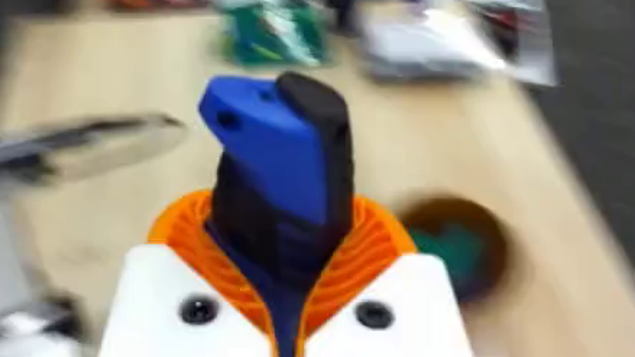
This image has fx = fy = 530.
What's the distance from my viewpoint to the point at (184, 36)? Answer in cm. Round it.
84cm
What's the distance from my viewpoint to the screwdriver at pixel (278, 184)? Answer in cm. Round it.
16cm
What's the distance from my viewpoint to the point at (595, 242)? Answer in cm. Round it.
68cm
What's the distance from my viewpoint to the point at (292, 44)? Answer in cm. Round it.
85cm
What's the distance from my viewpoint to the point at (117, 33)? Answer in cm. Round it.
83cm
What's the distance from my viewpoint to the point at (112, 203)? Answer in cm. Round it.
63cm
